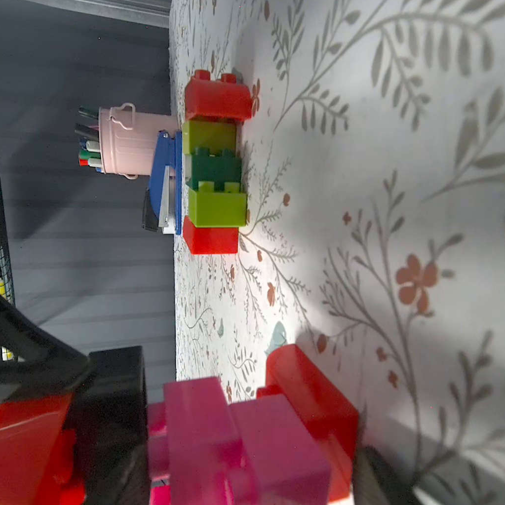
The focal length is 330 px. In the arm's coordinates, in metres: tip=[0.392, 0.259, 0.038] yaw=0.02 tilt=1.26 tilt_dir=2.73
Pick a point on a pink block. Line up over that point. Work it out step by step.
Pink block: at (276, 492)
Spot straight below the gripper: (258, 466)
Error right in the picture ~ 0.016 m
Error up in the picture ~ 0.004 m
Picture right, in the arm's axes = (cos(yaw), sin(yaw)) = (cos(0.02), sin(0.02)) = (1.000, 0.020)
Picture up, in the arm's axes = (-sin(yaw), cos(yaw)) = (-0.020, 1.000)
Move = error right * picture right + error up * picture up = 0.016 * (1.000, 0.020) + 0.004 * (-0.020, 1.000) = (0.016, 0.004) m
Target = tip + move = (0.392, 0.259) + (0.016, 0.004) = (0.408, 0.263) m
Distance to move = sqrt(0.016**2 + 0.004**2) = 0.016 m
Lined up before moving (within 0.02 m)? 0.016 < 0.02, so yes
